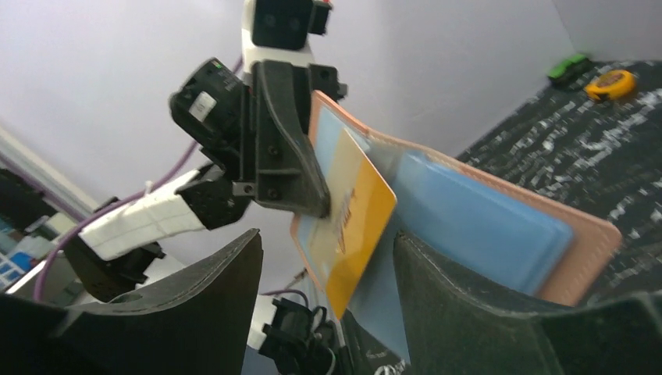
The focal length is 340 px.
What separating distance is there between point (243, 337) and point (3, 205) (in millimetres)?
934

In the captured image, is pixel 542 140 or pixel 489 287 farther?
pixel 542 140

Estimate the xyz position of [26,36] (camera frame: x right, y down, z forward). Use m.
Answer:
(-0.553, -0.281, 0.610)

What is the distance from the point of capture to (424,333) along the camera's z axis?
3.97 inches

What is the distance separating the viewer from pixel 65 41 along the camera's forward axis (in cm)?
62.0

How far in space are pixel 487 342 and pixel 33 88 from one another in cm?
86.2

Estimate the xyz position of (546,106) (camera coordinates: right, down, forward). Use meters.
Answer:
(0.454, -0.178, 0.708)

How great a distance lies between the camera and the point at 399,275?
13.7 centimetres

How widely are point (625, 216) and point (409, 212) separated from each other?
43.9cm

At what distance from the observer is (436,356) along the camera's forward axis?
0.089 meters

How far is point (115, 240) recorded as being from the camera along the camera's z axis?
1.362 feet

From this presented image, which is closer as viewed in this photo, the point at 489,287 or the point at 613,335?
the point at 613,335

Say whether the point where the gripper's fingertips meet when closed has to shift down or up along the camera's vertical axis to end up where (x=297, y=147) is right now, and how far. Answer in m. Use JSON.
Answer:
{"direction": "up", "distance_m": 0.044}

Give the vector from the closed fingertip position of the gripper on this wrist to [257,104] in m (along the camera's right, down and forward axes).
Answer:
(-0.048, -0.078, 0.080)

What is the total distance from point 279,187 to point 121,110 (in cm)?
61.1

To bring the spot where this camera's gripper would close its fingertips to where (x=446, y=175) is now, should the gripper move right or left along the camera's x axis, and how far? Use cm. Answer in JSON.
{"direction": "right", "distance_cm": 4.8}

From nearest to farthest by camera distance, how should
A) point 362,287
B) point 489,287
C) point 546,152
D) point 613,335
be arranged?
point 613,335
point 489,287
point 362,287
point 546,152

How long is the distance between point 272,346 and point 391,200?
0.428 m

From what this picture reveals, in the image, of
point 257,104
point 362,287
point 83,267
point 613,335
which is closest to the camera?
point 613,335

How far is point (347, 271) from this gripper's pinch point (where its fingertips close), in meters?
0.030

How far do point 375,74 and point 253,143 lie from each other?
1.748ft

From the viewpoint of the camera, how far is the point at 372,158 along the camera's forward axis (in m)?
0.153

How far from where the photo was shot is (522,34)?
723 millimetres

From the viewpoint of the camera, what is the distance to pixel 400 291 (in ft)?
0.434

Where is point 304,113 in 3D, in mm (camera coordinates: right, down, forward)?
(-18, -51, 225)

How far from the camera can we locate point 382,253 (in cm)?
16.3

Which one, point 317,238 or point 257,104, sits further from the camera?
point 257,104
